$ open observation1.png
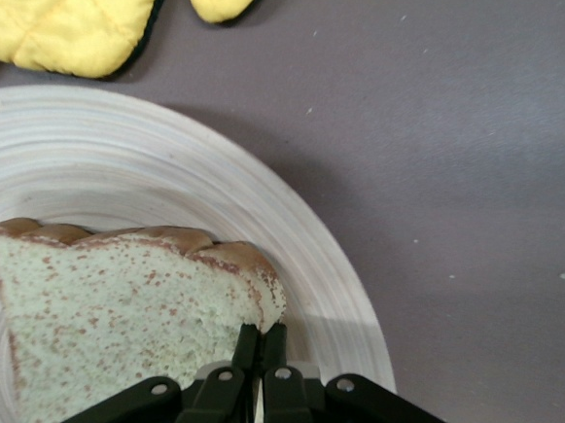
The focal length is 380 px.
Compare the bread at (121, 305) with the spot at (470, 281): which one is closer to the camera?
the bread at (121, 305)
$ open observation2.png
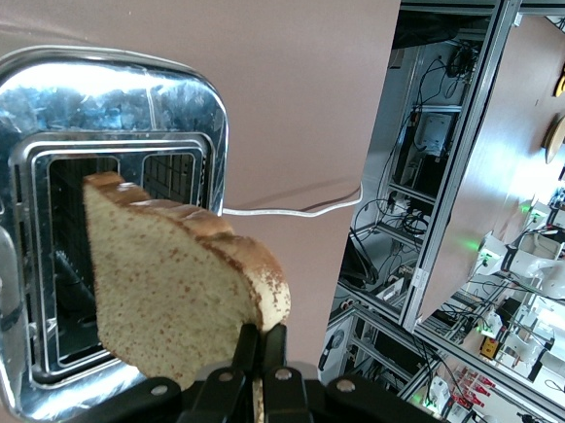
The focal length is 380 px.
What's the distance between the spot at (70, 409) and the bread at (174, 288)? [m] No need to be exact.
0.16 metres
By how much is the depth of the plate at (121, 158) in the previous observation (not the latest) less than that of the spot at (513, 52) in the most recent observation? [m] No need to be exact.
0.97 metres
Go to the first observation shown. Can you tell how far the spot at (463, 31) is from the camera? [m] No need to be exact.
0.17 metres
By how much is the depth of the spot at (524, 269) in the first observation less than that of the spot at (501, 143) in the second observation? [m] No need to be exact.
1.20 metres
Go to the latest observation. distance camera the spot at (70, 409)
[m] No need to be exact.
0.26 metres
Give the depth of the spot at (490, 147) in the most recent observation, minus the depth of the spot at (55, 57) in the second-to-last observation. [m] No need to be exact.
1.14 metres
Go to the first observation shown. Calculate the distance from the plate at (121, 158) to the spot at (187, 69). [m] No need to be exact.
0.06 metres
